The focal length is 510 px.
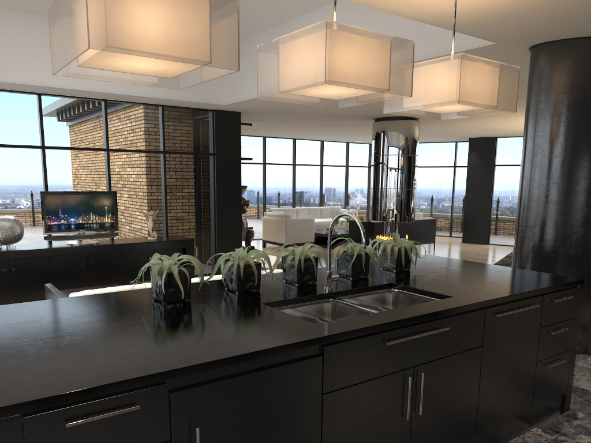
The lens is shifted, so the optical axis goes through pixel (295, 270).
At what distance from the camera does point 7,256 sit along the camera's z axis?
6.22 metres

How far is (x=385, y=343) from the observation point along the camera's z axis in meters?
2.11

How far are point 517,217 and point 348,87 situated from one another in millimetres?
2666

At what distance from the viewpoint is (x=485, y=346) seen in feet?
8.39

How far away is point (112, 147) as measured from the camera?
24.6 feet

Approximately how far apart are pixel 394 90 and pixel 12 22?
5.64m

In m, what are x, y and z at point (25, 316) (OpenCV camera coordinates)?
(-1.13, 0.19, 2.12)

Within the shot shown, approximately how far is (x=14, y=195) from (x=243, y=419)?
6.43 m

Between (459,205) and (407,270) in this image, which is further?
(459,205)

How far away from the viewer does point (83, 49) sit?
5.38 ft

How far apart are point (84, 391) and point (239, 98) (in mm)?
6597

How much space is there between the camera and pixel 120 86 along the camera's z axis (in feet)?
22.4

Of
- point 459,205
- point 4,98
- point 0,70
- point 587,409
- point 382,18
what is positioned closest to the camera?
point 587,409

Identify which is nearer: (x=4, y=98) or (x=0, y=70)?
(x=0, y=70)

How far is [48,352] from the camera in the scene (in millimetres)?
1695

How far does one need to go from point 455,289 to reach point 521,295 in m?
0.34

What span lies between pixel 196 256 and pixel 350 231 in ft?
13.6

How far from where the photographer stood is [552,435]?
290 centimetres

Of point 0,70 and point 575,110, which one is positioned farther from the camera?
point 0,70

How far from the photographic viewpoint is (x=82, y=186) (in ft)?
24.1

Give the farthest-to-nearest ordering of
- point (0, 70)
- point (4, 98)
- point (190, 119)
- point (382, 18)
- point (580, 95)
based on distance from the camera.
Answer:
point (190, 119), point (4, 98), point (0, 70), point (382, 18), point (580, 95)

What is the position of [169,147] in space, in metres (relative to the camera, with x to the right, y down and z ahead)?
(-1.97, -1.92, 8.01)

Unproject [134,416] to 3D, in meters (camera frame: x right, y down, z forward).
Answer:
(-0.48, 0.43, 1.51)
